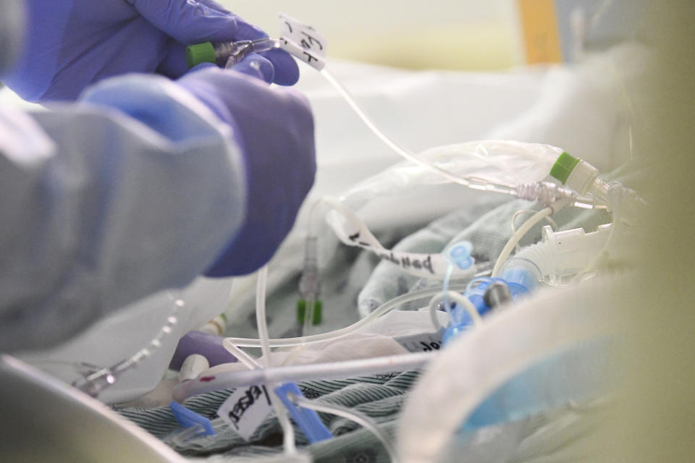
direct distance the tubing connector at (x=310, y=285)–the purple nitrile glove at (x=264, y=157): 297 millimeters
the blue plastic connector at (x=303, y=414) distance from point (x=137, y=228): 190 millimeters
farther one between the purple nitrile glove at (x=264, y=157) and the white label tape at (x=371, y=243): the white label tape
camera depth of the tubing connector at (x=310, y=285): 942 millimeters
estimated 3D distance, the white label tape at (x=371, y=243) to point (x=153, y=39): 256 millimeters
